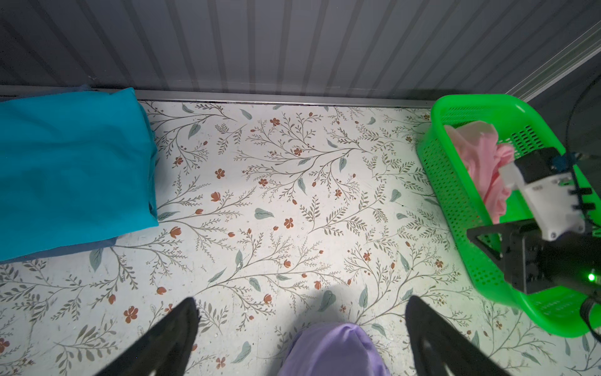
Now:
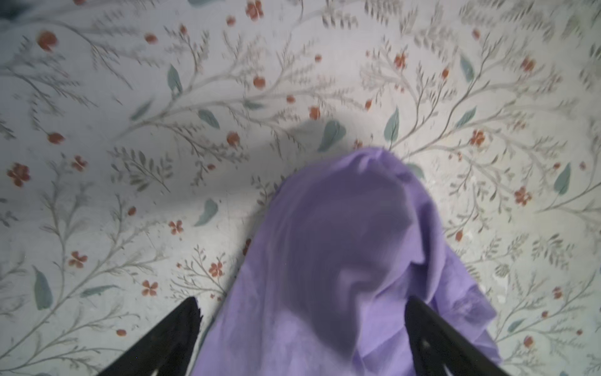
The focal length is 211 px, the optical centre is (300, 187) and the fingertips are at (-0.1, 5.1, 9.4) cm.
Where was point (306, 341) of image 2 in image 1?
out of view
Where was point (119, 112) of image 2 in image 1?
[203, 276]
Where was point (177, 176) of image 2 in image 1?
[229, 322]
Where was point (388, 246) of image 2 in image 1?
out of view
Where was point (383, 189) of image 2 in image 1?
[356, 354]
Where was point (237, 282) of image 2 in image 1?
out of view
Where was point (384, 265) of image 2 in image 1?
out of view
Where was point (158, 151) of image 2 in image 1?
[221, 304]
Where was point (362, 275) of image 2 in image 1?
out of view
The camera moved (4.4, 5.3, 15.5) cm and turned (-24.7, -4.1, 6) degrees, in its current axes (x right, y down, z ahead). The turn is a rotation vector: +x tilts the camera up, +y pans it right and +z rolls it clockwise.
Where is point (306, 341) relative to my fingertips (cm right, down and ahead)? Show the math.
Same point in image 1: out of view, so can't triangulate
Depth ≈ 12.6 cm
Right of the camera ≈ 0.3 cm
Down from the camera ≈ 8.6 cm
Offset = (right, down, depth) - fingertips = (0.3, 8.6, 12.6) - (-0.1, 5.1, 9.4) = (0.4, 3.5, 3.2) cm
Is that point where the fingertips would close? no
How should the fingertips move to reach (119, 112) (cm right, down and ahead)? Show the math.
Same point in image 1: (203, 276)
Lens distortion: small
With the camera's turn undone = (203, 276) rotated by (24.7, 4.1, -6) degrees = (232, 187)
Parallax in x = 232 - 119 = 113 px
Pixels from centre = 232 - 300 = -68 px
Depth = (focal length · move right - pixels from centre · move ahead) / parallax = (211 · 4.4 - (-68) · 15.5) / 113 = (928.4 - (-1054)) / 113 = 1982.4 / 113 = 17.5 cm
Right of the camera ≈ -15.1 cm
Down from the camera ≈ -5.9 cm
Offset = (right, down, depth) - fingertips = (-15.1, -5.9, 17.5) - (-0.1, 5.1, 9.4) = (-15.0, -11.0, 8.1) cm
Is that point where the fingertips would close? no
